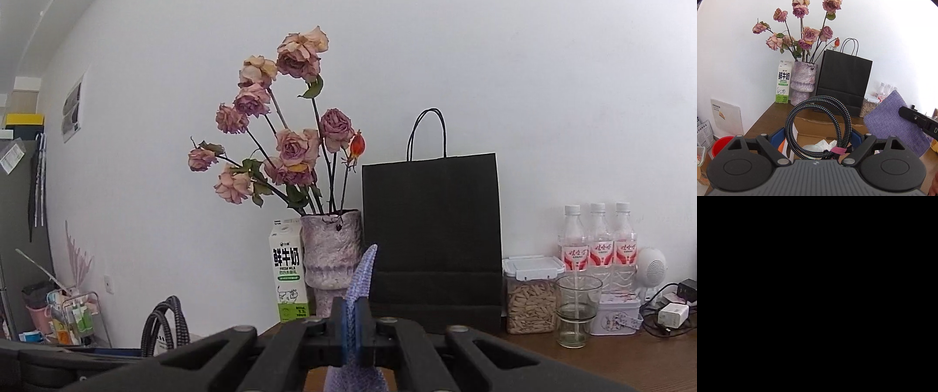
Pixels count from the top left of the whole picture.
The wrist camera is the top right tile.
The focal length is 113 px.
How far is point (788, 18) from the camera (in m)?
0.532
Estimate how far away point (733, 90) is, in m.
0.694
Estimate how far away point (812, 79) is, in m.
0.553
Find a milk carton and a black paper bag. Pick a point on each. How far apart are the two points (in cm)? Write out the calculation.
Milk carton: at (784, 82), depth: about 57.2 cm
Black paper bag: at (843, 79), depth: about 54.9 cm
Gap across the image: about 30.9 cm
Depth gap = 57.2 - 54.9 = 2.3 cm
Total distance = sqrt(gap across the image^2 + depth gap^2) = sqrt(30.9^2 + 2.3^2) = 31.0 cm
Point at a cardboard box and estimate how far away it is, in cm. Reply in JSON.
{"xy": [825, 126], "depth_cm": 37.3}
